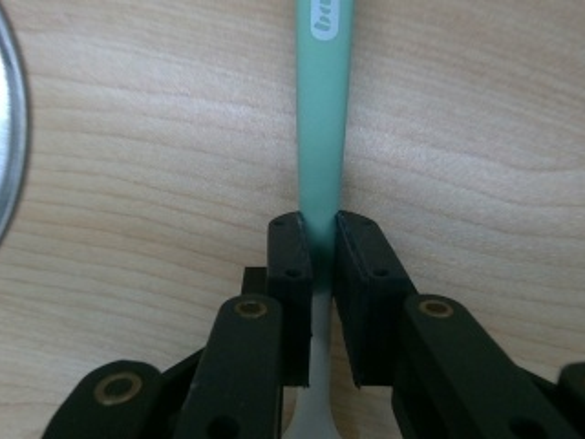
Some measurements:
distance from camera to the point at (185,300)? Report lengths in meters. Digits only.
0.125
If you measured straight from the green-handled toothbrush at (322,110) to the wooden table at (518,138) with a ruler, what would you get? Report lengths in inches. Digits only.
2.6
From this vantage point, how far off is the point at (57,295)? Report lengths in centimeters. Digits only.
12.7
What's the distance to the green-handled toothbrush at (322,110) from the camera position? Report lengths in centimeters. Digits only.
8.4
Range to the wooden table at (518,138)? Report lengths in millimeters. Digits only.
114
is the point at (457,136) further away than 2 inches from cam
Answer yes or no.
yes
